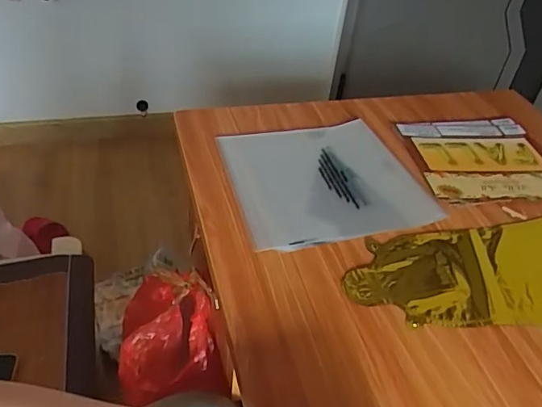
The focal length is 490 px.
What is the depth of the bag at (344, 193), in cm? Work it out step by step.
Endpoints: (249, 232), (434, 199)
True size ≈ 21.9 cm
Size in the image = √((434 − 249)² + (232 − 199)²) = 188 px
Depth = focal length × true size ÷ size in the image = 490 × 21.9 ÷ 188 = 57.1 cm
